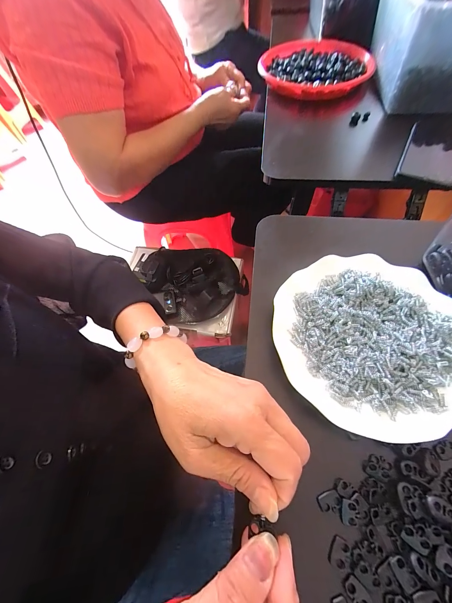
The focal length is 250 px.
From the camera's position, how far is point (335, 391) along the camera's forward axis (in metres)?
0.221

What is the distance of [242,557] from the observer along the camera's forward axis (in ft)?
0.450

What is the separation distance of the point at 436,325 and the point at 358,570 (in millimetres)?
209

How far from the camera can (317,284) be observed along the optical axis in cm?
27.6

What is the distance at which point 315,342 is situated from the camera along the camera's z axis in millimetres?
245

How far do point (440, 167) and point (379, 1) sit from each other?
13.90 inches

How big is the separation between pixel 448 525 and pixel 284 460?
0.151 m

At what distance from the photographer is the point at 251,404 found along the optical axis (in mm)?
158

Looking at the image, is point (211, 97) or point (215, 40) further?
point (215, 40)

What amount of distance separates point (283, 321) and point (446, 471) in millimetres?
179

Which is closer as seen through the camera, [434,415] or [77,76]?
[434,415]

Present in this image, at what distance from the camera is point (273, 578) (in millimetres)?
130

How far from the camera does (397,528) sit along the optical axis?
186mm

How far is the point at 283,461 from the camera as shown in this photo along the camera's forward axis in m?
0.145

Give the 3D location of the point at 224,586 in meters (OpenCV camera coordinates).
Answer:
(-0.001, 0.146, 0.126)

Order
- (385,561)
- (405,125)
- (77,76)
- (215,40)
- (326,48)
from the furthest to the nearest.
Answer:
1. (215,40)
2. (326,48)
3. (405,125)
4. (77,76)
5. (385,561)

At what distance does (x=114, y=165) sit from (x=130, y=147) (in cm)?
4.9

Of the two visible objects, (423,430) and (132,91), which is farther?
(132,91)

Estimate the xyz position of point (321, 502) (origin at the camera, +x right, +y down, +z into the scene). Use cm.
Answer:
(7.7, 16.2, 19.8)

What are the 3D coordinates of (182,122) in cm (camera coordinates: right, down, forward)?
(-9.6, -39.8, 54.6)

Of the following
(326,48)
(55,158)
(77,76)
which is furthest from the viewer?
(55,158)

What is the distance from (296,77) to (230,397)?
2.230 ft

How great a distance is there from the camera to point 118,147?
18.54 inches
